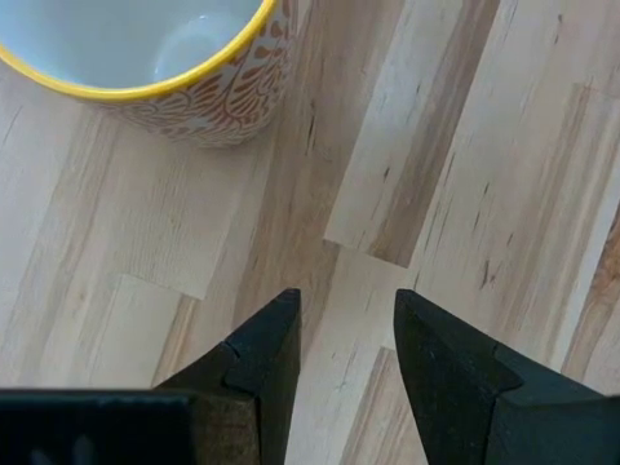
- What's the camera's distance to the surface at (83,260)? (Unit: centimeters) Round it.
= 21
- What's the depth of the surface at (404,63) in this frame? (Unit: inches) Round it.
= 8
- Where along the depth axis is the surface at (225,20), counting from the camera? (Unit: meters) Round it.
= 0.20
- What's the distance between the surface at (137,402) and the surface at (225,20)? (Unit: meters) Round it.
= 0.20
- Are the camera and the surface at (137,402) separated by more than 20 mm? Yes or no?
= Yes
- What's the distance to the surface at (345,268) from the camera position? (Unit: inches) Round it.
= 8
